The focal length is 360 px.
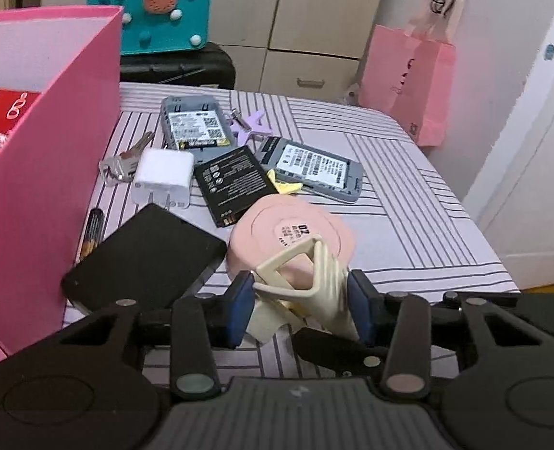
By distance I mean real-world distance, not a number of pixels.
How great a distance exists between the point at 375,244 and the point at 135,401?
0.240 meters

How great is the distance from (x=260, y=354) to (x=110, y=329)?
0.377 ft

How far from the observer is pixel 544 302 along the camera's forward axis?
0.148 meters

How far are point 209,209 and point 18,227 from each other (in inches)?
5.96

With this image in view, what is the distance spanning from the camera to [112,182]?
0.257 m

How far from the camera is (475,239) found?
0.994 feet

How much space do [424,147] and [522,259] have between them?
0.555 meters

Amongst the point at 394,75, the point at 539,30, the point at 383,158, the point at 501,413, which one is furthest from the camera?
the point at 394,75

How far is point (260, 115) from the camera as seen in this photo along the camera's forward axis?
1.122 feet

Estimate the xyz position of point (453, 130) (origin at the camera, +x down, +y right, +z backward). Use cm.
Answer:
(-22.1, 42.3, -76.7)

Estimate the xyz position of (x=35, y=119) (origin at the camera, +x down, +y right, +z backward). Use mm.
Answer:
(-43, -107, -126)

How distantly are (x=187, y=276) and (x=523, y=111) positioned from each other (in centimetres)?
73.8

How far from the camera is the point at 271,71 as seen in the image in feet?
3.549

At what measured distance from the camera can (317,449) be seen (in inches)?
1.75

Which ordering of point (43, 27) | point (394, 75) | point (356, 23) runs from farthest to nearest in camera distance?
point (356, 23)
point (394, 75)
point (43, 27)

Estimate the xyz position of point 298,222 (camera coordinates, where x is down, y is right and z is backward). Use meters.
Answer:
(-0.002, 0.013, -0.228)

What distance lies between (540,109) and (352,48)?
693 millimetres

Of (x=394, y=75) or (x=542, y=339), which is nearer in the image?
(x=542, y=339)

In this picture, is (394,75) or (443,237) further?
(394,75)

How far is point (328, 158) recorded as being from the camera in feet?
1.087

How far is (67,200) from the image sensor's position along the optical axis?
18.8cm

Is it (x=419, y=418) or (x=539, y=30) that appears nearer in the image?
(x=419, y=418)

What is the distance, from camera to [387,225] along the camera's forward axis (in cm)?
29.1
